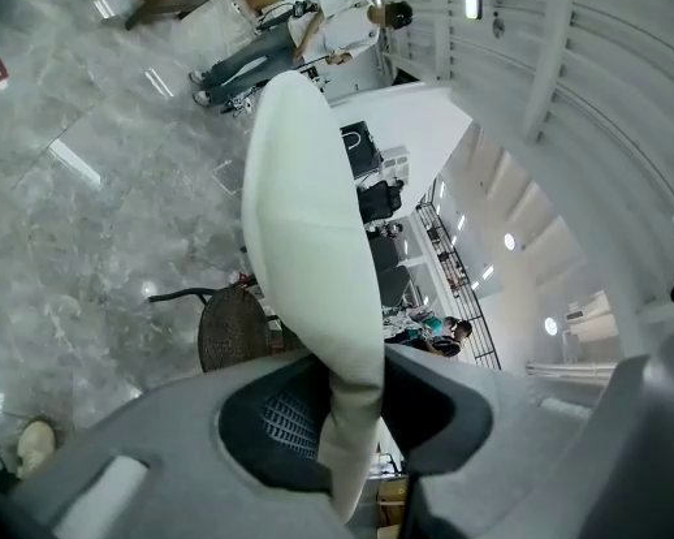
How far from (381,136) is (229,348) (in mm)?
3895

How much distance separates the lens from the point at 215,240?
3.849 ft

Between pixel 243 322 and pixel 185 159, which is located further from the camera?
pixel 185 159

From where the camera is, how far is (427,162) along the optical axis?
4.150m

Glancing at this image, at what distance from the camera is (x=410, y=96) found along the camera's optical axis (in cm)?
214.7

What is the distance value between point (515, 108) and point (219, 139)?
114.57 inches

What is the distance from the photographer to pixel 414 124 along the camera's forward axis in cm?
284.9

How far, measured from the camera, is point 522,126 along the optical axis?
115.6cm

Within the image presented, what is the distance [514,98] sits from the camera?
1139mm

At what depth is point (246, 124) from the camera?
1756mm

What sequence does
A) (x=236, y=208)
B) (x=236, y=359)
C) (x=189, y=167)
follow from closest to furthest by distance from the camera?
(x=236, y=359) → (x=189, y=167) → (x=236, y=208)

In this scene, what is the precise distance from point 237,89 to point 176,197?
100.4cm

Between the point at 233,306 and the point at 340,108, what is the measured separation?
9.637 ft

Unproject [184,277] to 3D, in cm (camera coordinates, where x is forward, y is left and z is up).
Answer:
(89.7, 78.7, -5.7)

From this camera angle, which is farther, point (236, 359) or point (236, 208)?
point (236, 208)

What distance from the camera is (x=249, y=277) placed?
29.15 inches

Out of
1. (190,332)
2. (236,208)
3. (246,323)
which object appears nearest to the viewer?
(246,323)

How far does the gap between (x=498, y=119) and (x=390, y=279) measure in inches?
88.46

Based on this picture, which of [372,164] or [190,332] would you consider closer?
[190,332]

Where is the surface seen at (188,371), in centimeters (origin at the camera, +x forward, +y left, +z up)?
(77.7, 70.4, -48.9)

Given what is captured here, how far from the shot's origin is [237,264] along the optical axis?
1.334 meters

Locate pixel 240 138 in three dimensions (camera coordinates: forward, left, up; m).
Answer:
(1.609, 0.981, 1.254)

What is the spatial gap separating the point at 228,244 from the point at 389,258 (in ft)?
4.521
